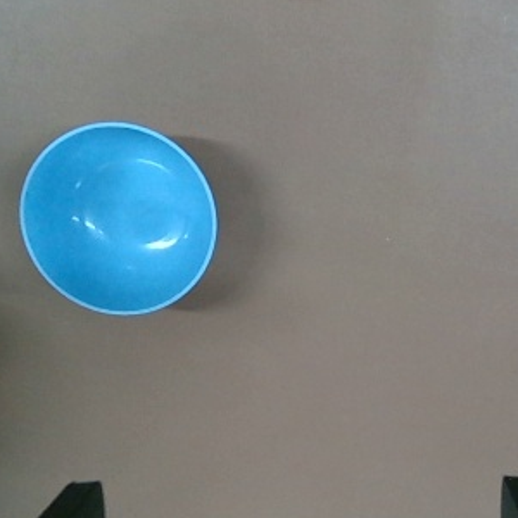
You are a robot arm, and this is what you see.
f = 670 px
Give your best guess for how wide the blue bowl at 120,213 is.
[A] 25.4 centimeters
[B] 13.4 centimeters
B

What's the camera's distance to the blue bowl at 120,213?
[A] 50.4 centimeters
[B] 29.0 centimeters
A

